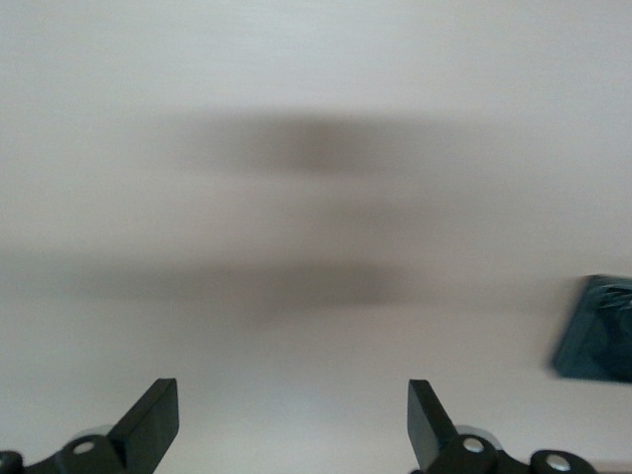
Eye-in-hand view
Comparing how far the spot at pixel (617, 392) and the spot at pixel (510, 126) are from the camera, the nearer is the spot at pixel (510, 126).
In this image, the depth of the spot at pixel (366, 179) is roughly twenty-four centimetres.
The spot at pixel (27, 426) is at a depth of thirty-one centimetres.
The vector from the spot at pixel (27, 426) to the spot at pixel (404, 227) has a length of thirty-three centimetres.
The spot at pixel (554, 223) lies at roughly twenty-five centimetres from the camera.
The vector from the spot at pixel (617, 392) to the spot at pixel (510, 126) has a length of twenty-five centimetres.
